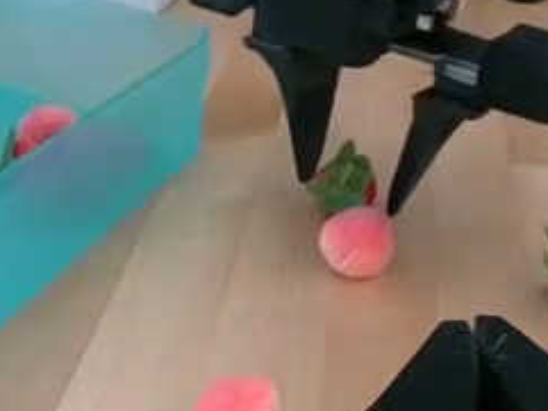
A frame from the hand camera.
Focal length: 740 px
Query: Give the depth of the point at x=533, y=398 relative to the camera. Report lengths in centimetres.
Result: 7
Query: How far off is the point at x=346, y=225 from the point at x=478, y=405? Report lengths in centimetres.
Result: 26
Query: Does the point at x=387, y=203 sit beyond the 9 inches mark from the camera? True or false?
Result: true
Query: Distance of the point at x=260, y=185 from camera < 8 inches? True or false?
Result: false
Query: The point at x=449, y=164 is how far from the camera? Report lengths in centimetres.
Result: 42
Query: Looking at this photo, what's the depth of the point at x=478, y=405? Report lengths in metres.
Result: 0.08
